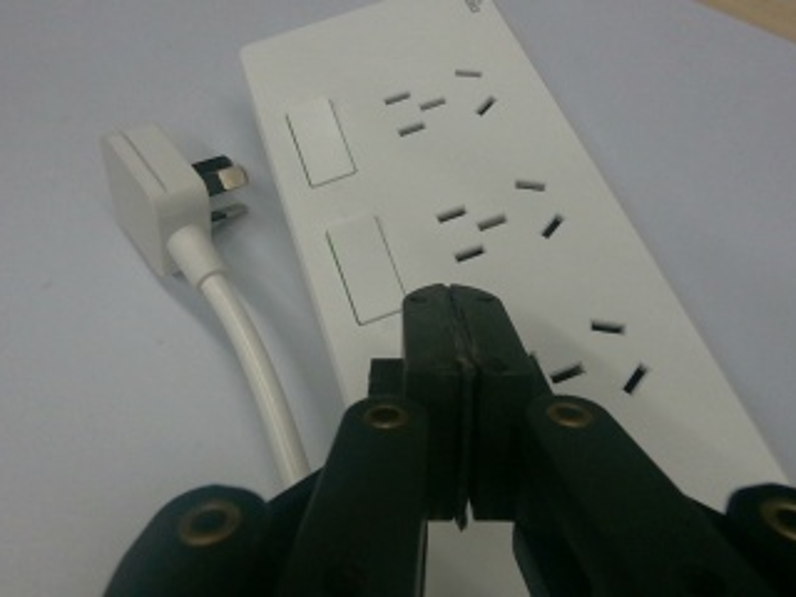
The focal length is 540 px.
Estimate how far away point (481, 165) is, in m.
0.151
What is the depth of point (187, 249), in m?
0.151
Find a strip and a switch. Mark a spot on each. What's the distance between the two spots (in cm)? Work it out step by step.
Strip: pixel (496, 187), depth ≈ 14.8 cm
Switch: pixel (361, 267), depth ≈ 14.2 cm
Offset across the image ≈ 4.3 cm
Depth offset = 14.8 - 14.2 = 0.6 cm
Total distance = √(offset across the image² + depth offset²) = √(4.3² + 0.6²) = 4.3 cm
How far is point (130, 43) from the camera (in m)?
0.218
